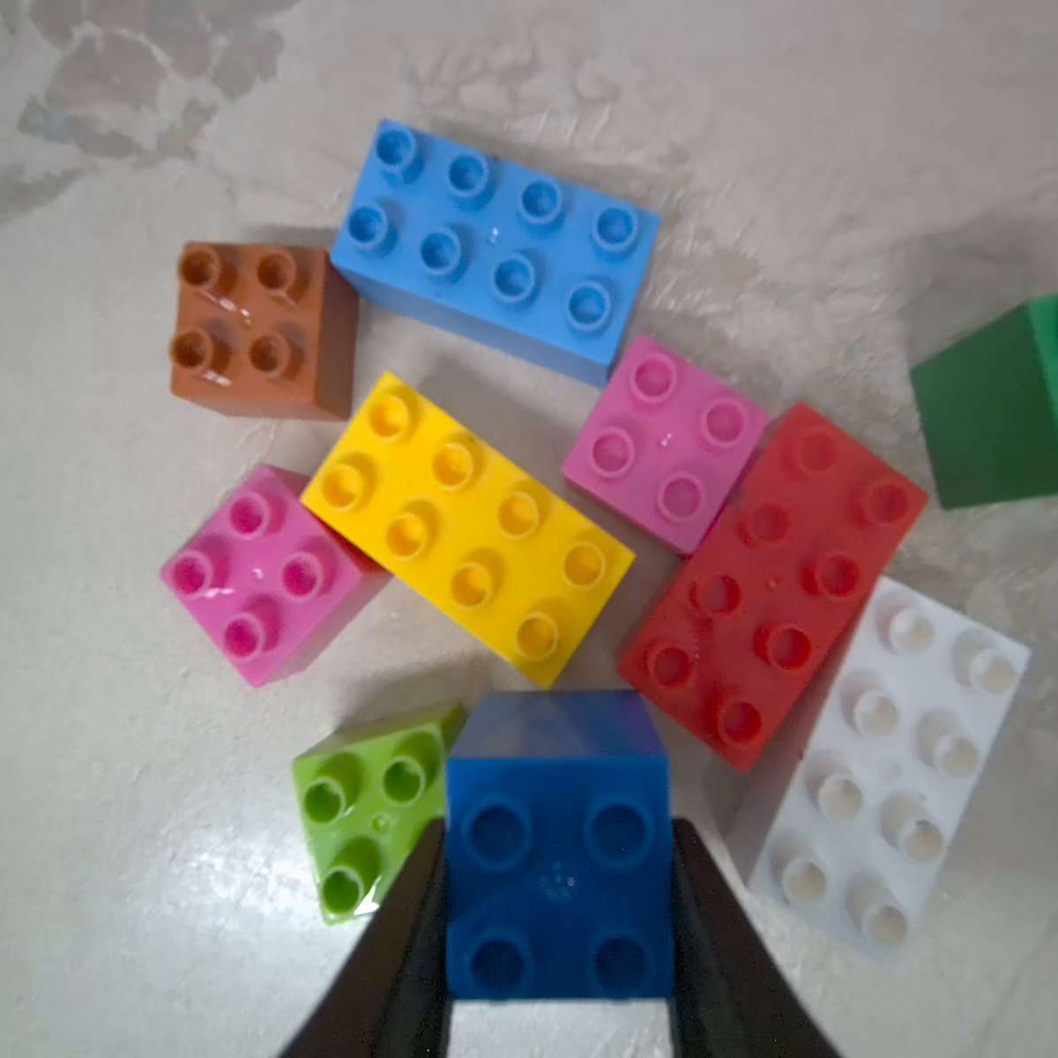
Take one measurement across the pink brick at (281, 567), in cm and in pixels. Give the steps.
Real size ≈ 3.3 cm
Opposite edges: (205, 632), (328, 528)
Size in pixels = √((328 - 205)² + (632 - 528)²) = 161 px
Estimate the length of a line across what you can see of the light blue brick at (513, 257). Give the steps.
Real size ≈ 6.2 cm
Opposite edges: (353, 198), (635, 303)
Size in pixels = √((635 - 353)² + (303 - 198)²) = 301 px
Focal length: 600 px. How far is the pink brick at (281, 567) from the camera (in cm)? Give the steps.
Depth = focal length × real size / size in pixels = 600 × 3.3 / 161 = 12.3 cm
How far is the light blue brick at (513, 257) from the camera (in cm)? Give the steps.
Depth = focal length × real size / size in pixels = 600 × 6.2 / 301 = 12.4 cm
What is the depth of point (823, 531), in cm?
11.9
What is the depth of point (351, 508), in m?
0.122
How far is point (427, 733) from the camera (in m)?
0.122
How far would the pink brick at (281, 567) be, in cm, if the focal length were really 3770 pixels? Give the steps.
Depth = focal length × real size / size in pixels = 3770 × 3.3 / 161 = 77.3 cm
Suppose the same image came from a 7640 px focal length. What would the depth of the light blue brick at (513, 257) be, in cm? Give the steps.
Depth = focal length × real size / size in pixels = 7640 × 6.2 / 301 = 157.4 cm
